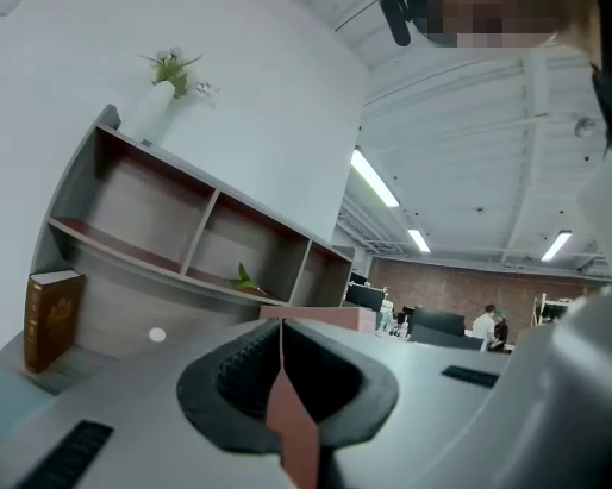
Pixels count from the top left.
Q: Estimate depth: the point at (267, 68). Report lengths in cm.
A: 53.1 centimeters
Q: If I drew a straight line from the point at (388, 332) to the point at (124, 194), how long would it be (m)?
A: 2.675 meters
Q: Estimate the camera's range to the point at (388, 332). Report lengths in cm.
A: 213.4 centimeters
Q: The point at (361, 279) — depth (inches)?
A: 187.5 inches
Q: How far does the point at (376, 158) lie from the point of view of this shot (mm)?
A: 2231 millimeters
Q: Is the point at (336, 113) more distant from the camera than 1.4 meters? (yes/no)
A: No
